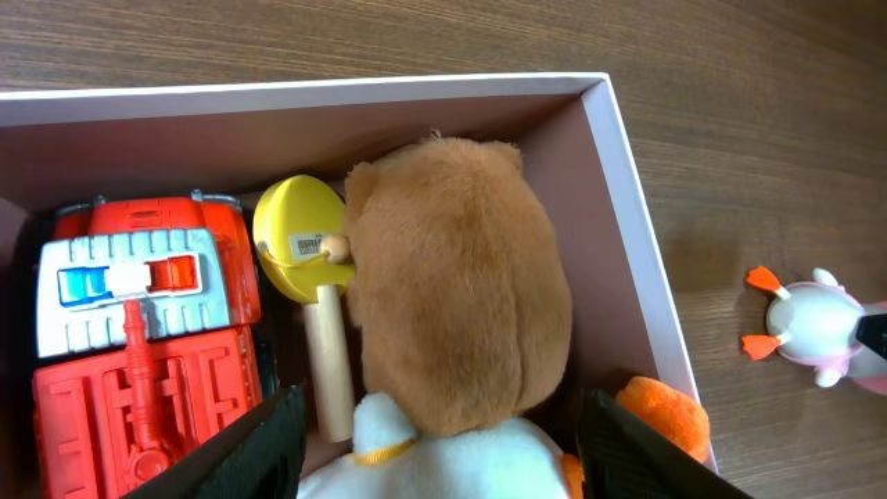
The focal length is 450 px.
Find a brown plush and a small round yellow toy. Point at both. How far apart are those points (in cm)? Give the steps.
Brown plush: pixel (460, 307), depth ≈ 13.8 cm
Small round yellow toy: pixel (302, 251), depth ≈ 16.6 cm
Difference in the image plane ≈ 6.0 cm
Depth difference = 16.6 − 13.8 = 2.8 cm
Distance = √(difference in the image plane² + depth difference²) = √(6.0² + 2.8²) = 6.6 cm
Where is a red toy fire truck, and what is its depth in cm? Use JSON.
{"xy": [148, 289], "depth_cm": 11.1}
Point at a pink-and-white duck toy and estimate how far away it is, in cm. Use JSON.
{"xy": [818, 318], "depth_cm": 27.8}
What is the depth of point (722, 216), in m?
0.310
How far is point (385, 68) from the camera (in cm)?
22.6
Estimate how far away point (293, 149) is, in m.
0.149
